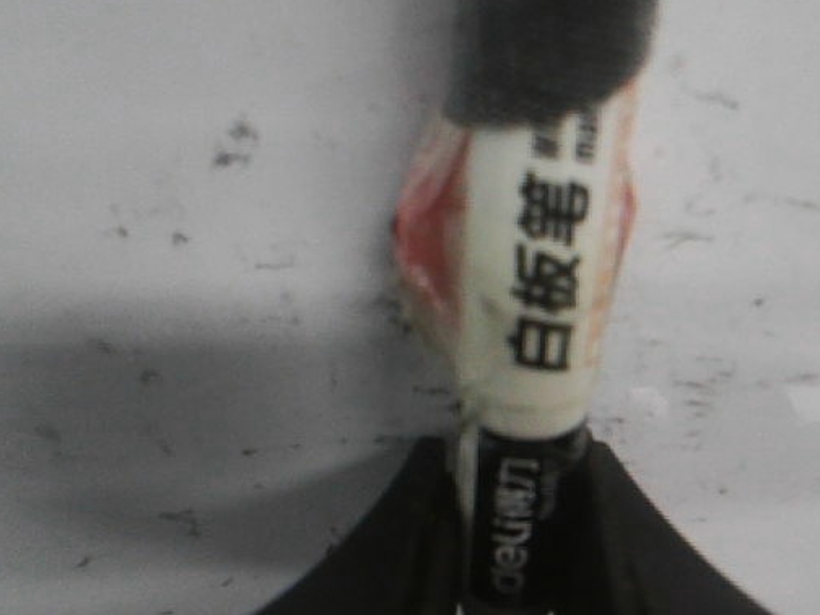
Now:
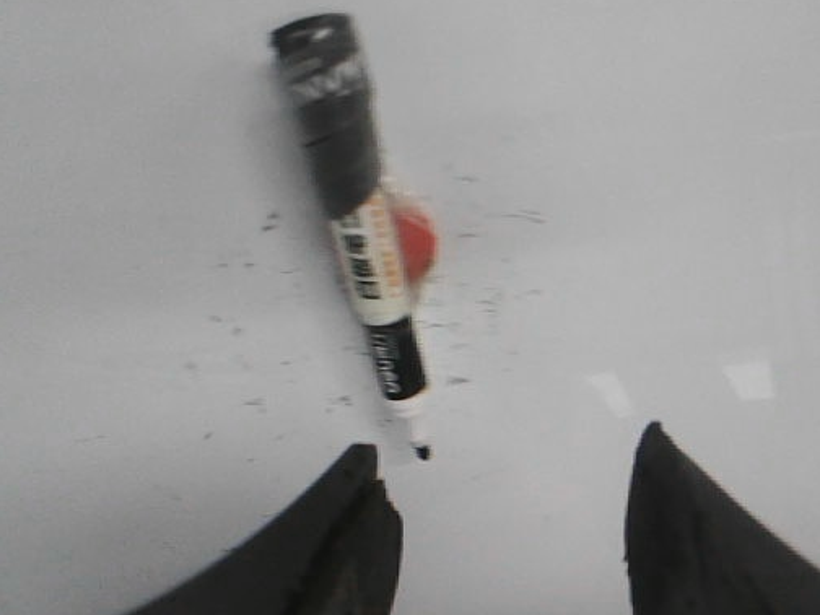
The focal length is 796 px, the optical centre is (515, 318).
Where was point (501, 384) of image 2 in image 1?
hidden
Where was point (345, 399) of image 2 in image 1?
hidden
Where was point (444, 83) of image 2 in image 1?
out of view
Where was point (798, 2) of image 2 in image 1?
out of view
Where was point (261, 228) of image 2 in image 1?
[220, 155]
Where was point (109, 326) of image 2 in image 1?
out of view
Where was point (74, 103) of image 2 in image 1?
out of view
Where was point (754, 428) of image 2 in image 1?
out of view
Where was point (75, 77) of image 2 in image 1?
out of view
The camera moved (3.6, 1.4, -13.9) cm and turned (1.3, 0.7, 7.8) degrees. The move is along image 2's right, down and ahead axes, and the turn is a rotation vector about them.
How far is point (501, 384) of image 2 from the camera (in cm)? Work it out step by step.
In image 1: hidden, so can't triangulate
Depth ≈ 27.5 cm
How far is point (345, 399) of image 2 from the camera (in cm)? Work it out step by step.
In image 1: hidden, so can't triangulate
Depth ≈ 27.2 cm
